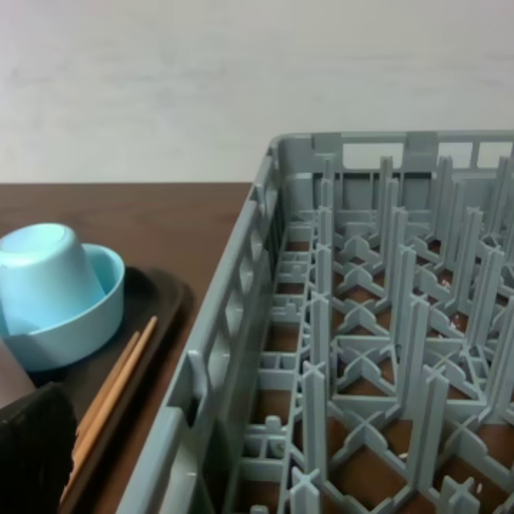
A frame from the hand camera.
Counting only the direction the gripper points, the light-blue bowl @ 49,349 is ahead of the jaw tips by 19.3 centimetres.
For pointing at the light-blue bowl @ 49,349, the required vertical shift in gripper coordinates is down.
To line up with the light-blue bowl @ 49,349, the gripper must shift left.
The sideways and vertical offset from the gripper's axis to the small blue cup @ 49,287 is 16.4 centimetres left and 7.7 centimetres down.
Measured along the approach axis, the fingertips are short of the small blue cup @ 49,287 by 20.0 centimetres.
